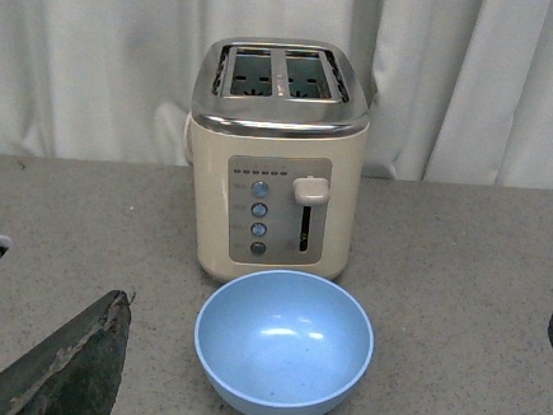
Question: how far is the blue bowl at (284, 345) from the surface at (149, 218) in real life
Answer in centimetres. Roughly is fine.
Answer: In the real scene, the surface at (149, 218) and the blue bowl at (284, 345) are separated by 25 centimeters, point to point.

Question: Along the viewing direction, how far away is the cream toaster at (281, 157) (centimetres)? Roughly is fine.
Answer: From the lens, the cream toaster at (281, 157) is about 41 centimeters away.

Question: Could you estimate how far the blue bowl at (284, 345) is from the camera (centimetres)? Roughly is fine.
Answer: In this image, the depth of the blue bowl at (284, 345) is roughly 44 centimeters.

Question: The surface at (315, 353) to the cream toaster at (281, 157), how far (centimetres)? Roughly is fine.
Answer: In the real scene, the surface at (315, 353) and the cream toaster at (281, 157) are separated by 17 centimeters, point to point.

